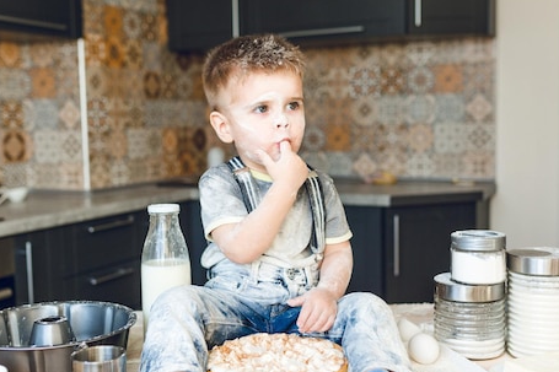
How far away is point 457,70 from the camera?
3.46m

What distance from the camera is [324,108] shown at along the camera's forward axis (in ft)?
12.2

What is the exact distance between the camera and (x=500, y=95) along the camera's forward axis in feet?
11.1

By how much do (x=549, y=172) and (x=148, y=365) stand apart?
2.74m

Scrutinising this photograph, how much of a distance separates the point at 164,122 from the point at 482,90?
1.50 m

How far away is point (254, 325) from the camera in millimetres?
1221

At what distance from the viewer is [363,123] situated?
3.67m

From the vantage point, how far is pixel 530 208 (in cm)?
338

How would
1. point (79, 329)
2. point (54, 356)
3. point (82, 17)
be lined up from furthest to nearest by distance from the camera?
point (82, 17)
point (79, 329)
point (54, 356)

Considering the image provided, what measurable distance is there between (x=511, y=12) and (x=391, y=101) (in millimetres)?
658

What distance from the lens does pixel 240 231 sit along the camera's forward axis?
1.21m

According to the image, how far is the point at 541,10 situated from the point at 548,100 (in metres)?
0.38

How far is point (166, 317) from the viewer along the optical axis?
3.41ft

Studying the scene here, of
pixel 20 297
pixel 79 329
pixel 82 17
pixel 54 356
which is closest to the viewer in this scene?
pixel 54 356

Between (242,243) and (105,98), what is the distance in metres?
2.27

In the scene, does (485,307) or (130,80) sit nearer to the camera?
(485,307)

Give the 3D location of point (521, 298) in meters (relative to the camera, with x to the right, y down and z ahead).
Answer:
(0.36, 0.17, 1.13)

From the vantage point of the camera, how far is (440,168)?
11.6ft

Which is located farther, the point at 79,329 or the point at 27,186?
the point at 27,186

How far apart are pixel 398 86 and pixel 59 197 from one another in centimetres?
161

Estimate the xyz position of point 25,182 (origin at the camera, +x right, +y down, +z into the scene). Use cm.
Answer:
(-112, -2, 335)

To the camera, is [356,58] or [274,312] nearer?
[274,312]

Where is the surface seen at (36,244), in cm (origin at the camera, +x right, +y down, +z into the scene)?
(-78, 19, 245)
